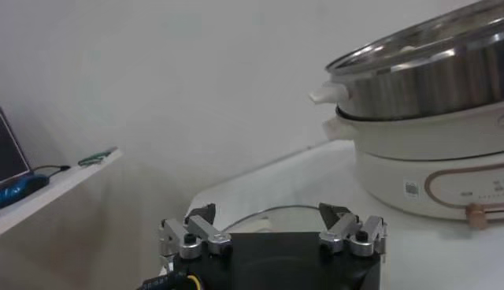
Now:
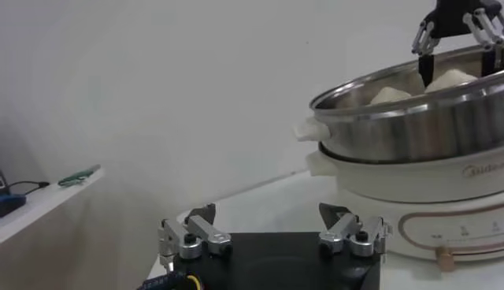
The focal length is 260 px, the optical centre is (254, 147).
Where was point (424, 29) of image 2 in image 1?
out of view
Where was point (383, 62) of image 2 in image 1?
[401, 26]
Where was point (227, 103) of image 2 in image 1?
[238, 79]
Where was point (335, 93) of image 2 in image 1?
[353, 57]
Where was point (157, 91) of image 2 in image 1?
[168, 71]
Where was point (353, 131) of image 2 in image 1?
[374, 88]
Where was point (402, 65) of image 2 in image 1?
[424, 23]
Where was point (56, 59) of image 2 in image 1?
[67, 43]
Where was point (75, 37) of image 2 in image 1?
[84, 20]
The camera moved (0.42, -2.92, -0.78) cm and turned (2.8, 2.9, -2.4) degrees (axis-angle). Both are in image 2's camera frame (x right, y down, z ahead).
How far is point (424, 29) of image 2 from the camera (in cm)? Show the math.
Same point in image 1: out of view, so can't triangulate
Depth by eye ~ 40.8 cm
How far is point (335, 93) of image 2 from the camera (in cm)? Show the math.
Same point in image 1: (353, 57)
Lens distortion: small
With the camera's turn undone = (353, 57) rotated by (-2.8, -2.9, 2.4) degrees = (340, 76)
Disparity in y = 76 - 93 = -17 px
Pixels from centre = 76 - 147 = -71 px
Depth = (focal length * move down - pixels from centre * move ahead) / disparity = (260 * (-2.92) - (-71) * (-0.78)) / (-17) = (-759.2 - 55.38) / (-17) = -814.58 / (-17) = 47.9 cm
